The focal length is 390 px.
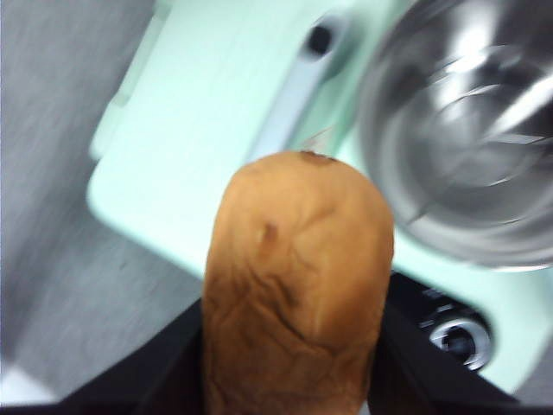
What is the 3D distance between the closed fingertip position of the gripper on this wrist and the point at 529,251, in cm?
13.6

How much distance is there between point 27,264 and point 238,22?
0.34 metres

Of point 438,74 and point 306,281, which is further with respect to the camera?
point 438,74

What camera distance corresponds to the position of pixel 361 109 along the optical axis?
0.20 m

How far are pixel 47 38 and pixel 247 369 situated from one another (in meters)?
0.50

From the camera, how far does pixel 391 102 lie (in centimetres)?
21.4

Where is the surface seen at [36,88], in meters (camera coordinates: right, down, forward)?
(-0.278, -0.133, 0.441)

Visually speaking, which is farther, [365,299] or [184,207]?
[184,207]

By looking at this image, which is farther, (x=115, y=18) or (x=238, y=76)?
(x=115, y=18)

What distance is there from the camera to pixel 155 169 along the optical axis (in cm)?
29.6

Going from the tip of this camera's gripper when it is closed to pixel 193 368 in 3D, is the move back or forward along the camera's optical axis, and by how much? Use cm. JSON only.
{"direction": "back", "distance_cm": 3.0}

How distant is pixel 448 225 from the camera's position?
0.686ft

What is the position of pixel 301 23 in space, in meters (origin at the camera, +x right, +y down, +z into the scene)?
(0.012, -0.125, 0.269)

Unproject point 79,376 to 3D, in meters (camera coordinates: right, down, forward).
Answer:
(-0.207, 0.173, 0.397)

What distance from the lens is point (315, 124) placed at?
0.26m

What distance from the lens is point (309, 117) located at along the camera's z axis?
0.843ft

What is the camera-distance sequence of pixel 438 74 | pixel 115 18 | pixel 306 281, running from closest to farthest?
1. pixel 306 281
2. pixel 438 74
3. pixel 115 18

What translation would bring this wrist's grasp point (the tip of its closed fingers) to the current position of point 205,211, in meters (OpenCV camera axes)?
(-0.058, -0.026, 0.160)

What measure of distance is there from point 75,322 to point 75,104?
232 mm

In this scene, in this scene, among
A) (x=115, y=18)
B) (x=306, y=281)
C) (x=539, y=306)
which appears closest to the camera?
(x=306, y=281)

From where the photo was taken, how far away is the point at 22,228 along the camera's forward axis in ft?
1.41

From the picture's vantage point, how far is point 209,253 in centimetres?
8.9

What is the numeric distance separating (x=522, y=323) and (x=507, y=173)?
0.11m

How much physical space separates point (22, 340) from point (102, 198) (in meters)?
0.23

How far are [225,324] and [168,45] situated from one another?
0.906ft

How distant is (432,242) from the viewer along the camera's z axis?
0.20 m

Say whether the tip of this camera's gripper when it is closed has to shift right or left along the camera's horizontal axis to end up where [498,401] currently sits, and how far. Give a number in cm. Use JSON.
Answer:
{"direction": "right", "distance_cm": 3.5}
